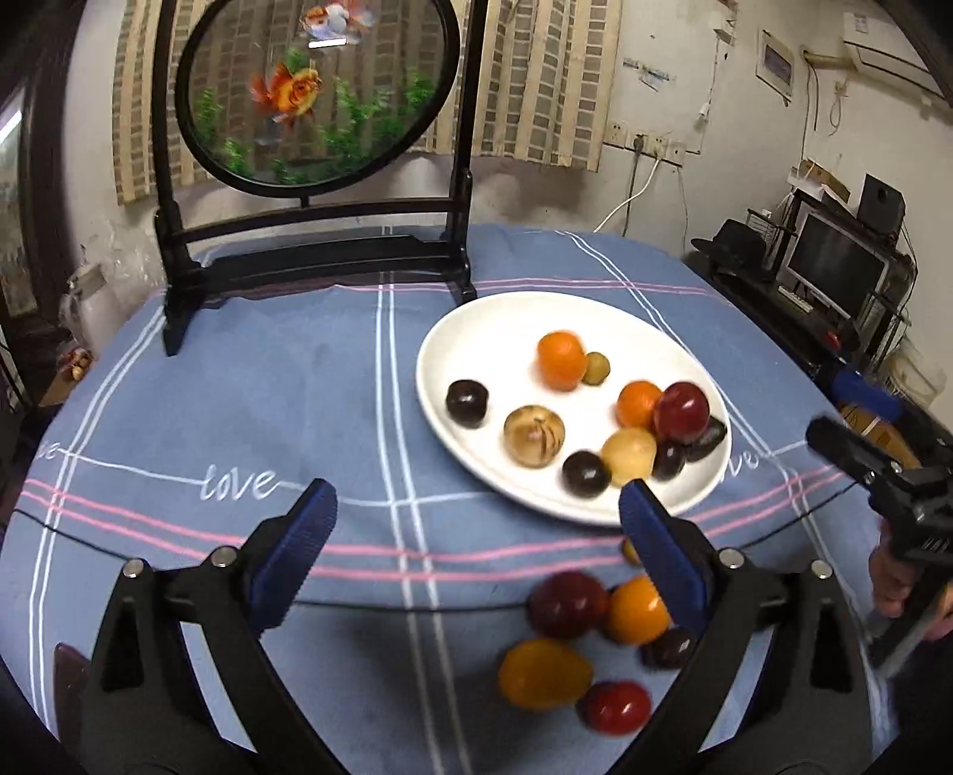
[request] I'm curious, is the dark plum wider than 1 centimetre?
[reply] yes
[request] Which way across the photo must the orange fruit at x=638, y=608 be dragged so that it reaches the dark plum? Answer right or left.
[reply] left
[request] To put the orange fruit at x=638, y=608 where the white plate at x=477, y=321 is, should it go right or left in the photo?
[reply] left
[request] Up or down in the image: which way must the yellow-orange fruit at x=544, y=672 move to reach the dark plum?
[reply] up
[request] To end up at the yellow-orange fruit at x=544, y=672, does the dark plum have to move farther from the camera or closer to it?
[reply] closer
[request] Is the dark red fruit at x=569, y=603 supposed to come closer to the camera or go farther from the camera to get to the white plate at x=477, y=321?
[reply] farther
